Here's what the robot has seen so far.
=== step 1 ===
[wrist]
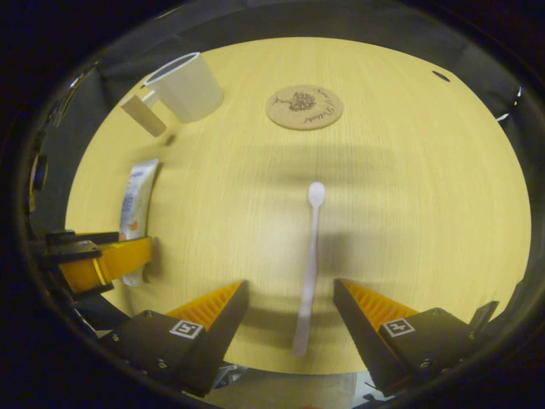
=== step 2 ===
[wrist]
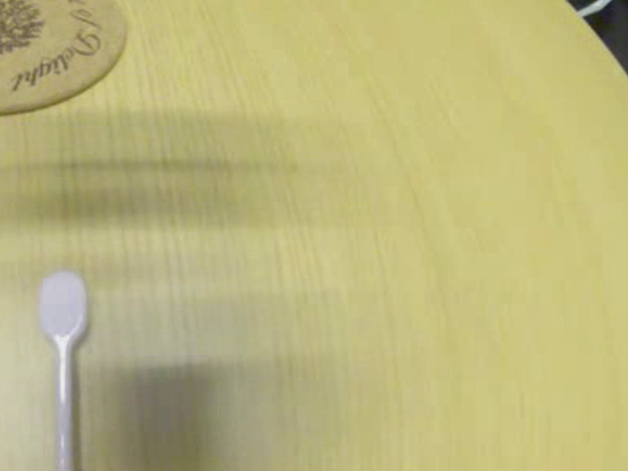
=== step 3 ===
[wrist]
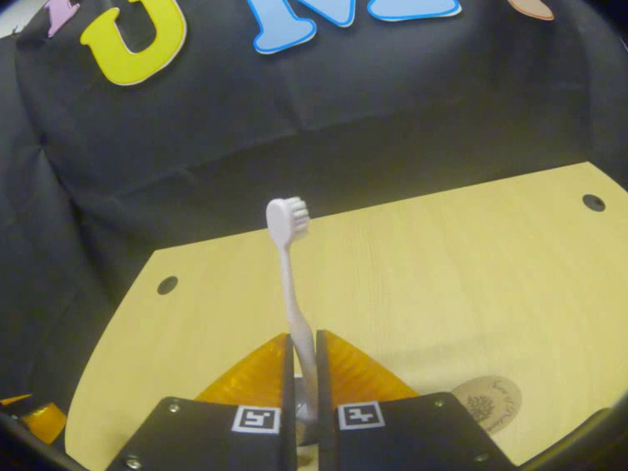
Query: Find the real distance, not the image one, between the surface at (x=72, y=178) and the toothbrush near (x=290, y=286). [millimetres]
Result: 875
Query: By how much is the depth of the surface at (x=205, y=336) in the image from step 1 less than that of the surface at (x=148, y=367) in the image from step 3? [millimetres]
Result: 276
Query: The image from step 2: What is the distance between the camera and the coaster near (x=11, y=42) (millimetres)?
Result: 178
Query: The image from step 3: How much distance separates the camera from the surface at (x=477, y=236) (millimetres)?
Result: 365
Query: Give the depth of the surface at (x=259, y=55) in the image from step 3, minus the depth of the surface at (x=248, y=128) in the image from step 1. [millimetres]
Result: 190
